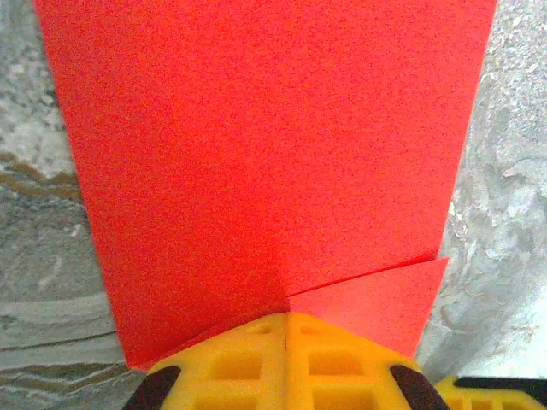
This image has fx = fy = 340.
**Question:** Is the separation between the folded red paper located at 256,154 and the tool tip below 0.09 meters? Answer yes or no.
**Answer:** yes

